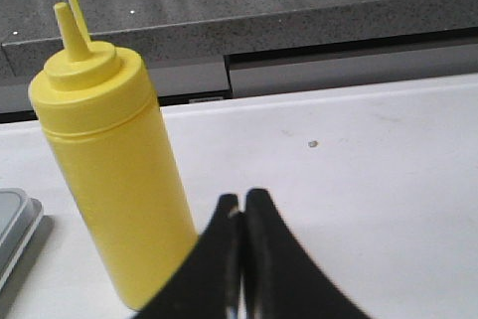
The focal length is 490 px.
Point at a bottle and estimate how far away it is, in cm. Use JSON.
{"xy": [92, 95], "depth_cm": 23.9}
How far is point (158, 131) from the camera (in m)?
0.28
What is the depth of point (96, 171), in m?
0.26
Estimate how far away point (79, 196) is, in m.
0.27
